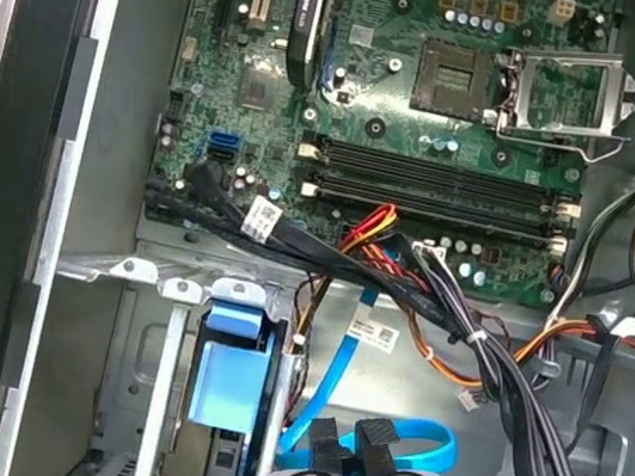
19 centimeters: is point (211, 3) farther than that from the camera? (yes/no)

Yes.

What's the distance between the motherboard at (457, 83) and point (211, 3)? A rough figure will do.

Approximately 15 centimeters.

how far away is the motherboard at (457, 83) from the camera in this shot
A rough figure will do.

Approximately 32 centimeters.

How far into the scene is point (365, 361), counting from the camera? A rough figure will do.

Approximately 34 centimeters.

